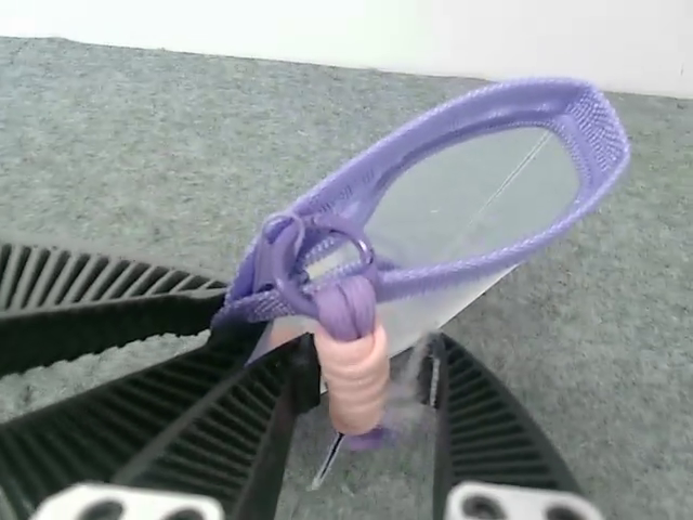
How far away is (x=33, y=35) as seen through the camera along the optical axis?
1.642 feet

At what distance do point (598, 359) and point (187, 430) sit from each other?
12.07 inches

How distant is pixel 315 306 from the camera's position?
0.339 feet

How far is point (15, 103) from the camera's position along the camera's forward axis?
0.444 m

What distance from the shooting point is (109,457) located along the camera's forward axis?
0.257 ft

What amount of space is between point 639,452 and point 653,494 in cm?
2.3

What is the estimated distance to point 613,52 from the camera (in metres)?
0.472

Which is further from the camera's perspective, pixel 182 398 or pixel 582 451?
pixel 582 451

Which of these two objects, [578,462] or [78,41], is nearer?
[578,462]

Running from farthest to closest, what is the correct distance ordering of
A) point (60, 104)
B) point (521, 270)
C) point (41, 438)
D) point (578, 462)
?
point (60, 104)
point (521, 270)
point (578, 462)
point (41, 438)

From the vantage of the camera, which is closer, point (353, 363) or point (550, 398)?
point (353, 363)

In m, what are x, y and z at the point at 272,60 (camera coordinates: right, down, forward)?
(-0.086, -0.205, 0.500)

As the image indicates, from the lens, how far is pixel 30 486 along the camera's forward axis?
0.226ft

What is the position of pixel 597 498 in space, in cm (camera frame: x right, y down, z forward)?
(13.4, 13.3, 27.3)

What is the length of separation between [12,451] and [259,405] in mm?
40

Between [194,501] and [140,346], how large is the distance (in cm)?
26.9

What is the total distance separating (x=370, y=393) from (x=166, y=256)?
0.287 meters

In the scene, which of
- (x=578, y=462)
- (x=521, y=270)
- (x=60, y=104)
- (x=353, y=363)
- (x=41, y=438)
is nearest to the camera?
(x=41, y=438)

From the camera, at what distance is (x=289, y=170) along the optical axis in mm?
410

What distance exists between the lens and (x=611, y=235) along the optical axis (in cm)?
38.6

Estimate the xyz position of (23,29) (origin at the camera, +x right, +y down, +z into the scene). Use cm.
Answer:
(-34.2, -23.7, 49.6)

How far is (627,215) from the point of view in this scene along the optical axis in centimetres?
40.0

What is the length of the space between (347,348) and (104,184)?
35.9 cm
